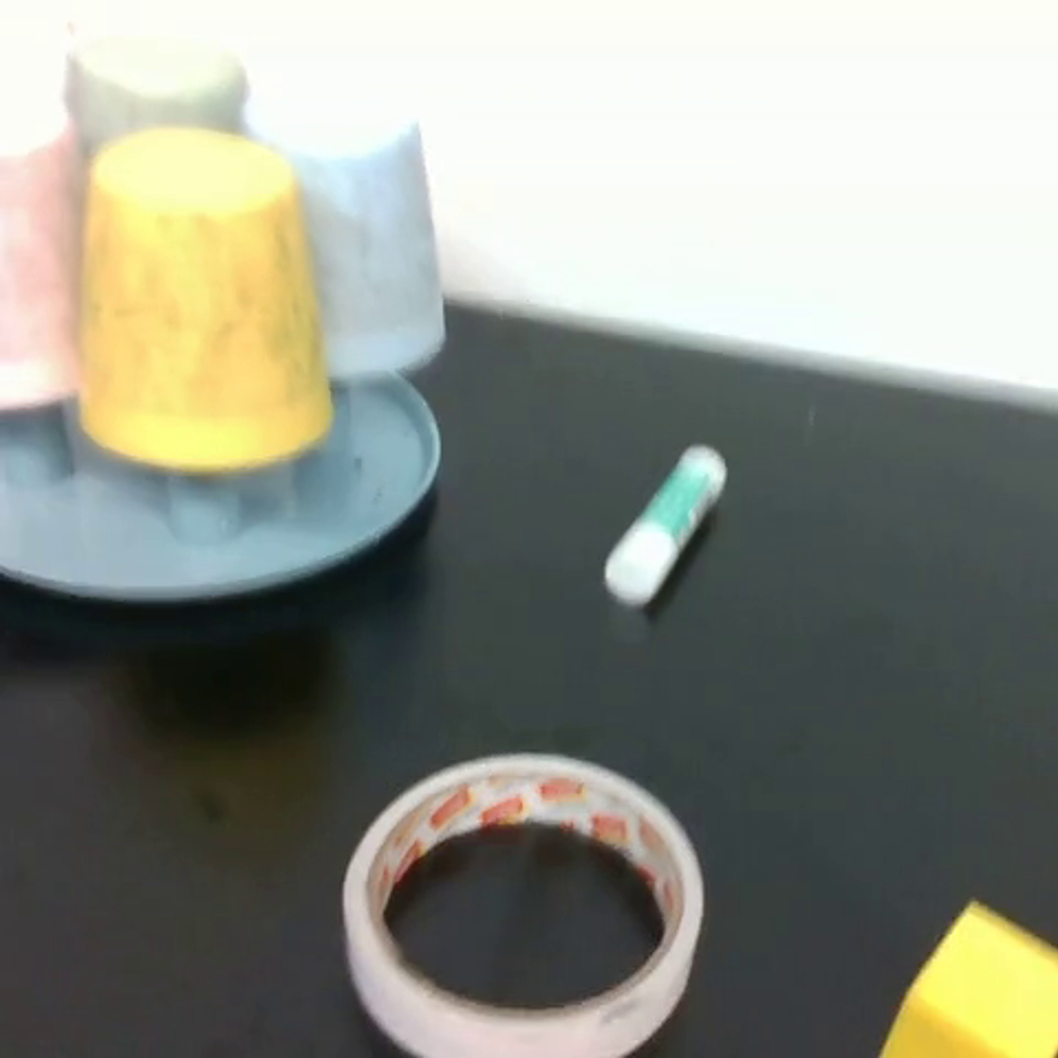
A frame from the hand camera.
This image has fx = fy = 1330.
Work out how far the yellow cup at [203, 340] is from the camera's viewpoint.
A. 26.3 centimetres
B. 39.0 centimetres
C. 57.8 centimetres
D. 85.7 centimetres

B

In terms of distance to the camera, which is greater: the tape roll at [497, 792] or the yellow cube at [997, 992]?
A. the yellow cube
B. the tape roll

B

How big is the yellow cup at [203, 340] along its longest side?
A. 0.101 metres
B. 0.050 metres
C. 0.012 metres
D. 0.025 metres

A

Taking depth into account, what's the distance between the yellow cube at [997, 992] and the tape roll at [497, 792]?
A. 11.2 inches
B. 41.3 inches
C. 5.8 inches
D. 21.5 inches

C

